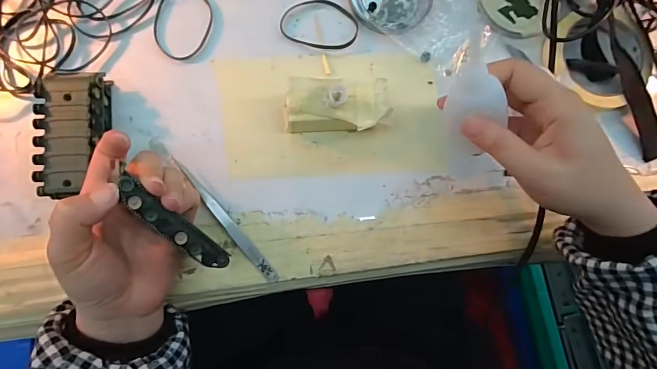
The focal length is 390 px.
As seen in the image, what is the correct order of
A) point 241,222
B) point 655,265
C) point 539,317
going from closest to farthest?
point 655,265, point 241,222, point 539,317

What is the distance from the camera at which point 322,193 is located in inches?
13.03

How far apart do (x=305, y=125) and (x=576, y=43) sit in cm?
28.0

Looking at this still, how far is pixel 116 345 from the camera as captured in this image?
26.3 cm

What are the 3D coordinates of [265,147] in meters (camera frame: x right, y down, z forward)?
(-0.054, -0.032, 0.332)

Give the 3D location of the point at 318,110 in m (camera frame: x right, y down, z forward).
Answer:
(-0.008, -0.059, 0.307)

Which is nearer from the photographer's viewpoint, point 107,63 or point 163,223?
point 163,223

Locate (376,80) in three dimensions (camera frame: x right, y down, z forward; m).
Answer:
(0.039, -0.085, 0.317)

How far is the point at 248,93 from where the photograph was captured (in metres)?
0.34

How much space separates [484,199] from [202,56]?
11.01 inches

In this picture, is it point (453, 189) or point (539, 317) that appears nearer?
point (453, 189)

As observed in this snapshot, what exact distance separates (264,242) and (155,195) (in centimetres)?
10.5

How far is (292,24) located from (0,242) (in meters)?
0.29

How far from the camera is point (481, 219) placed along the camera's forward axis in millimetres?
340

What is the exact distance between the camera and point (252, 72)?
34.2 cm

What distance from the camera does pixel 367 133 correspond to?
0.34 metres

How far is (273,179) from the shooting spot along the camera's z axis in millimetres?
327

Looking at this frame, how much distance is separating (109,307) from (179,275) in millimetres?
60

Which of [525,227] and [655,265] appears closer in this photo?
[655,265]

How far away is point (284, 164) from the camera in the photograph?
330 mm

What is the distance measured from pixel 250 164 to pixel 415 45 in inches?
7.21

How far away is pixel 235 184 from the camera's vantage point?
1.060 ft

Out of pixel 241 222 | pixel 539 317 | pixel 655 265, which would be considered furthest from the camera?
pixel 539 317
